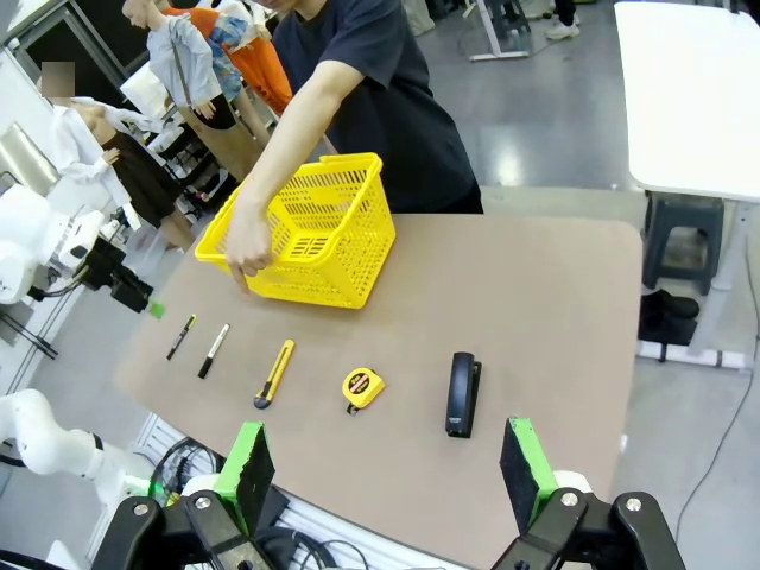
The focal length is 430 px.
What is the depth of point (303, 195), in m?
0.911
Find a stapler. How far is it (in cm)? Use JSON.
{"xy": [462, 394], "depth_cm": 57.4}
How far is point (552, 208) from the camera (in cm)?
194.2
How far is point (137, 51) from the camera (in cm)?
349.3
